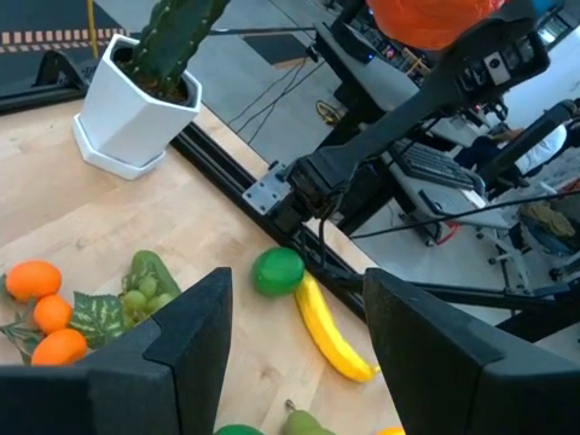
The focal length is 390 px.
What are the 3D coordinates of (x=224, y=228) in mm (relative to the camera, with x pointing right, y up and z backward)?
(-102, -18, -596)

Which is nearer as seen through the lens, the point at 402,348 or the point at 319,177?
the point at 402,348

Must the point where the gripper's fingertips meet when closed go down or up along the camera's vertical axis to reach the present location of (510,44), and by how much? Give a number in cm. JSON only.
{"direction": "up", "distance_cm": 13.6}

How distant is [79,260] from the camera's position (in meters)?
0.41

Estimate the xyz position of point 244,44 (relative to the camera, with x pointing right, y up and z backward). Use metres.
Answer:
(-0.447, 1.689, -3.794)

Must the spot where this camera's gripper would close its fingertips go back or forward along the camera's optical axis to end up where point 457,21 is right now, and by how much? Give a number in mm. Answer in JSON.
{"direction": "forward", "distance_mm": 67}

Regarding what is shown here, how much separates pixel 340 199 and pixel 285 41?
4343mm

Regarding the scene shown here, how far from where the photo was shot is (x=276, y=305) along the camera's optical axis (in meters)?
0.56

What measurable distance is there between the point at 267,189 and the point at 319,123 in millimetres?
3027

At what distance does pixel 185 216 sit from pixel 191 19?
261 millimetres

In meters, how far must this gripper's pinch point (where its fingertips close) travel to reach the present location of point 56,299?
0.31

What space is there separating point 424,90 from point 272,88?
304.6 centimetres

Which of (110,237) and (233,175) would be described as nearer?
(110,237)

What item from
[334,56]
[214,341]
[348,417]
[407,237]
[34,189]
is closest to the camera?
[214,341]

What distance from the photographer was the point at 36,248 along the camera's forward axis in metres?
0.39

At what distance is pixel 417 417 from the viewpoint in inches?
3.09

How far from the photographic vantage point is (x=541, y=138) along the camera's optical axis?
120.08 inches

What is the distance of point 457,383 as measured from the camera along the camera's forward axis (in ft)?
0.21

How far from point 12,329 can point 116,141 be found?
25.5cm

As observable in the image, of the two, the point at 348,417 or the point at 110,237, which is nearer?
the point at 110,237

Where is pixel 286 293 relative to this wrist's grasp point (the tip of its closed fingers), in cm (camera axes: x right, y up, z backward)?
(-0.7, -8.5, -43.4)

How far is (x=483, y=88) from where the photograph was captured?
0.30m

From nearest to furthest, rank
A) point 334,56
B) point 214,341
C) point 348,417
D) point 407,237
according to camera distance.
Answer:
point 214,341
point 348,417
point 334,56
point 407,237

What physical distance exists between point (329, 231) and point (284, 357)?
12.33 inches

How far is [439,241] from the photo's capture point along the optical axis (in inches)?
134.59

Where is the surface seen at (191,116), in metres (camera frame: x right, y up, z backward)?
(-0.126, 0.129, -0.493)

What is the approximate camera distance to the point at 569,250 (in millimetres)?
3772
